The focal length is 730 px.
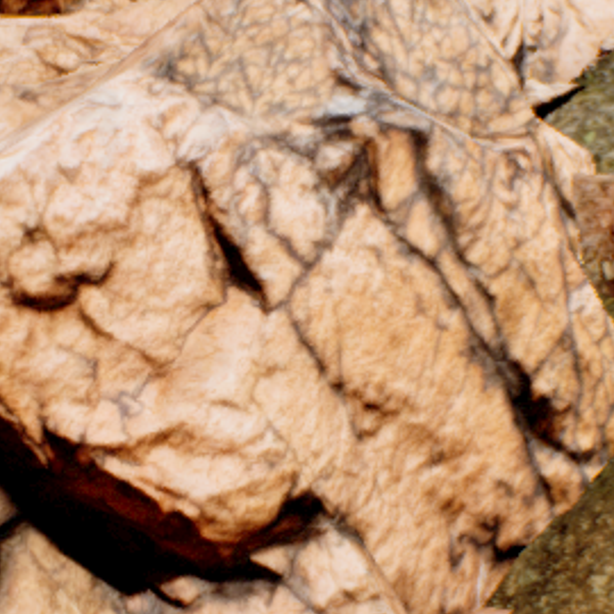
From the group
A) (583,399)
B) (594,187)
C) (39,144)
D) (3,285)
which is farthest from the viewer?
(594,187)

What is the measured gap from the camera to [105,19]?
34.6 meters

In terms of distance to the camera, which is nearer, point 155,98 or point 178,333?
point 178,333

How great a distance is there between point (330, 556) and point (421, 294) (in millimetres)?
5912

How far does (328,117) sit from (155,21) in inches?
803

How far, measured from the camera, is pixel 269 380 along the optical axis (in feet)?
46.0

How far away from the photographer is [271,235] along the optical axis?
48.8 feet

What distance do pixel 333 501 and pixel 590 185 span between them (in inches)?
791

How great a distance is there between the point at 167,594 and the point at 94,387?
4.78m

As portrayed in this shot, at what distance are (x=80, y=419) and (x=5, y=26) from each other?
80.1 feet

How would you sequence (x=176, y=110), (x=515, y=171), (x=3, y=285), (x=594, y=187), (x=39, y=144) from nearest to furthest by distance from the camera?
(x=3, y=285)
(x=39, y=144)
(x=176, y=110)
(x=515, y=171)
(x=594, y=187)

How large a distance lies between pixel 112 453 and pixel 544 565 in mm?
11972

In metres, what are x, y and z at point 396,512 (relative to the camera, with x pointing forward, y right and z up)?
(16.33, 1.82, -4.50)

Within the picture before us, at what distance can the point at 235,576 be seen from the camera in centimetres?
1421

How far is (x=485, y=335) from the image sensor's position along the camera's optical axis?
59.2 ft

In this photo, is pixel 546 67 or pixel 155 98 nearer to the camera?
pixel 155 98

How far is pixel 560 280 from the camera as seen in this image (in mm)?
20208

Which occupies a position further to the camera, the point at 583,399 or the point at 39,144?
the point at 583,399

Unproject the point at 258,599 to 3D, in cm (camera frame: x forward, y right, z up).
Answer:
(1409, -100, -575)

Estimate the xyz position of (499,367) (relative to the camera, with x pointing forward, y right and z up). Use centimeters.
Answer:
(1848, 430, -148)

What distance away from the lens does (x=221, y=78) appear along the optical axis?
16.8 metres

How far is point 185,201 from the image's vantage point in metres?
14.3

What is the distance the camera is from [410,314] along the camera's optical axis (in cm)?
1641
